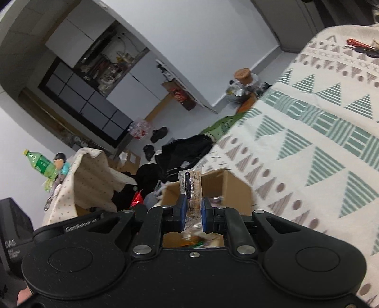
hey which is further back, point (149, 58) or the draped chair located at (90, 175)
Point (149, 58)
How much is the distance from the draped chair located at (90, 175) to point (149, 58)?
About 178.2 cm
What distance separates point (246, 16) from point (117, 148)?
About 270.5 cm
